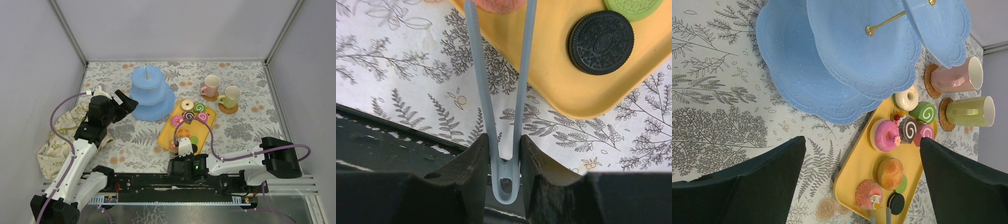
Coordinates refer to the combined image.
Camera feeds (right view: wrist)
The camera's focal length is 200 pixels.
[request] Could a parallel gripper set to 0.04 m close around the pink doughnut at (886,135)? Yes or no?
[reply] No
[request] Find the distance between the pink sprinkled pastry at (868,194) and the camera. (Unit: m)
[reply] 0.382 m
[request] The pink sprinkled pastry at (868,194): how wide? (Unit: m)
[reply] 0.055 m
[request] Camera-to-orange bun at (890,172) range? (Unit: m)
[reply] 0.403 m
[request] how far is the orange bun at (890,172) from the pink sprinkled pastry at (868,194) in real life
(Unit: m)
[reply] 0.060 m
